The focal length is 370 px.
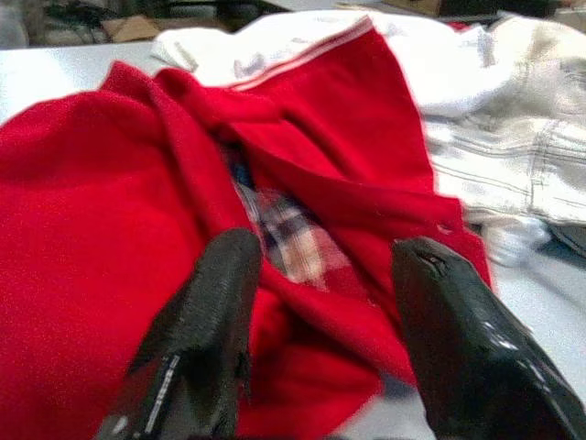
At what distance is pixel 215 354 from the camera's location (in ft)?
0.198

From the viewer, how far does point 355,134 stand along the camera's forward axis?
0.256 metres

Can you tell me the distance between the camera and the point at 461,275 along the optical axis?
0.072 m

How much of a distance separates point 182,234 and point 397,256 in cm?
10.4

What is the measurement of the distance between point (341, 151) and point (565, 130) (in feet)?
0.594

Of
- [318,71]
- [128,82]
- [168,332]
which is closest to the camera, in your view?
[168,332]

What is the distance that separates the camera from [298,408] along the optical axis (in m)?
0.143

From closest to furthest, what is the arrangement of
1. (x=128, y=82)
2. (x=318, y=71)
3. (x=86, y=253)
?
(x=86, y=253) → (x=128, y=82) → (x=318, y=71)

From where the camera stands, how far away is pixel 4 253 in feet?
0.427

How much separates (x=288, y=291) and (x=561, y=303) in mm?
171

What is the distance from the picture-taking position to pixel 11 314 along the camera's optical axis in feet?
0.357

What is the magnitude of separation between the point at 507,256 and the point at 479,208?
0.038 metres

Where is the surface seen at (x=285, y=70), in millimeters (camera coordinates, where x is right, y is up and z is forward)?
(-7, 97, 243)

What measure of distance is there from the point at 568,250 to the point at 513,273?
0.052m

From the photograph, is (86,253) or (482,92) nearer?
(86,253)

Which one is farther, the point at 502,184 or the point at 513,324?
the point at 502,184

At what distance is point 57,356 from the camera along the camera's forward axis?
100mm

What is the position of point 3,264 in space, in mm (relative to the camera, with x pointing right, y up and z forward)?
(-99, -15, 126)

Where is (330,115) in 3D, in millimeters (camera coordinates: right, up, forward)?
(23, 69, 249)

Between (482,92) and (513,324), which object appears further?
(482,92)

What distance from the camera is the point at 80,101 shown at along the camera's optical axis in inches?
6.48

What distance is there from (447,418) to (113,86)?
0.694 ft

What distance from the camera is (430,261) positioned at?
7.8 cm
